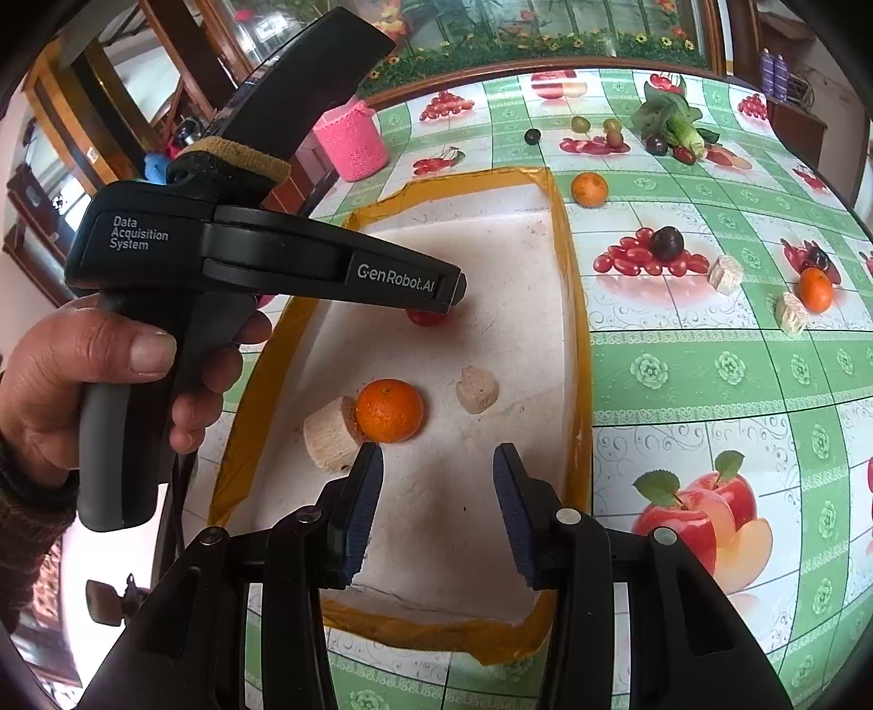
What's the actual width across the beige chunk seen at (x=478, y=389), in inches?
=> 0.9 in
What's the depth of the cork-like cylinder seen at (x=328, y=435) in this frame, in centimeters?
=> 16.4 cm
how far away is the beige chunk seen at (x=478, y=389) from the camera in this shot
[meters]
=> 0.170 m
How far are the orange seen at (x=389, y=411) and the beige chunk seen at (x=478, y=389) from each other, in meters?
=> 0.046 m
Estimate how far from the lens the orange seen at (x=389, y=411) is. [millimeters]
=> 167 mm
